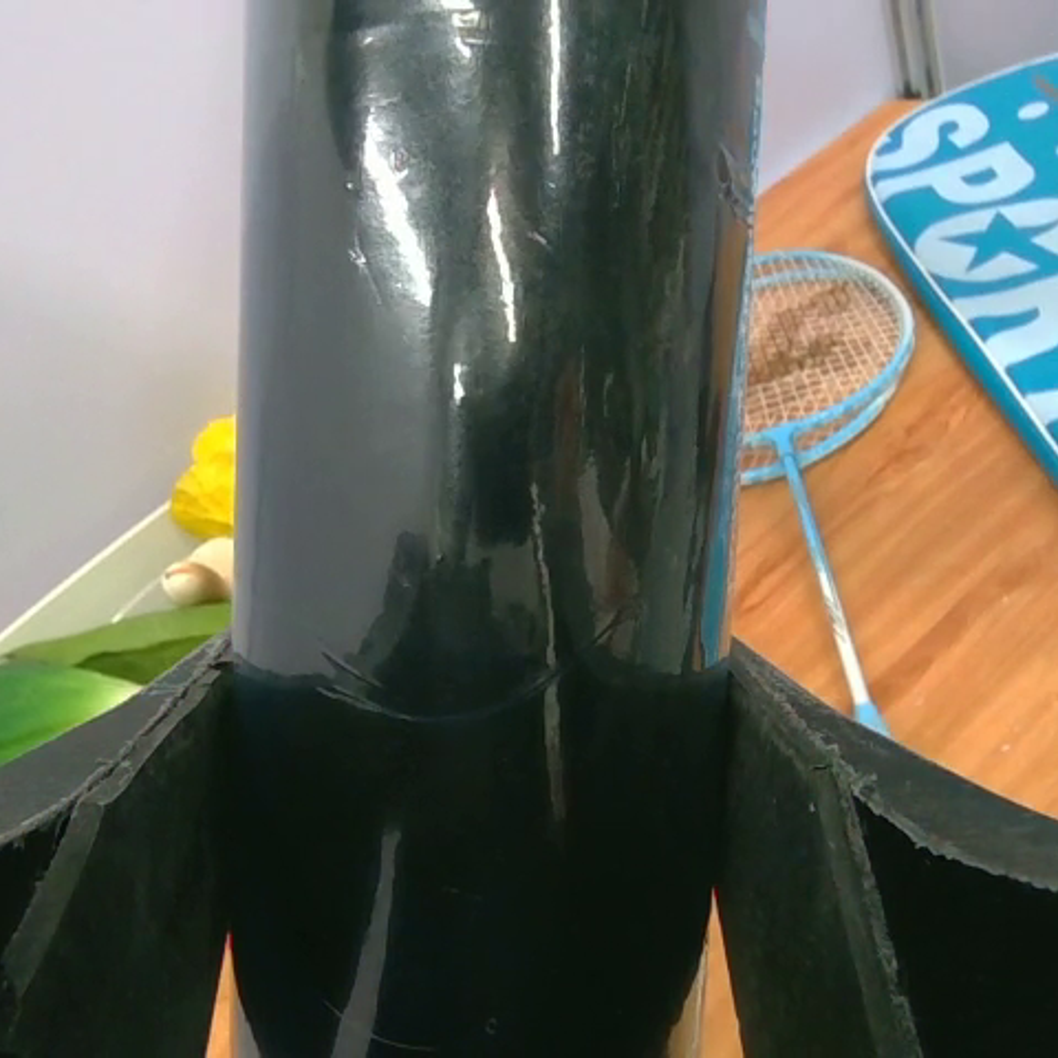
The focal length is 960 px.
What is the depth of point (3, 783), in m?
0.087
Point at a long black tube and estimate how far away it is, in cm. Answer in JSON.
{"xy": [501, 142], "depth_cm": 9.3}
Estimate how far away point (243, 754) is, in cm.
11.5
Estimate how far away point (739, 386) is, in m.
0.111
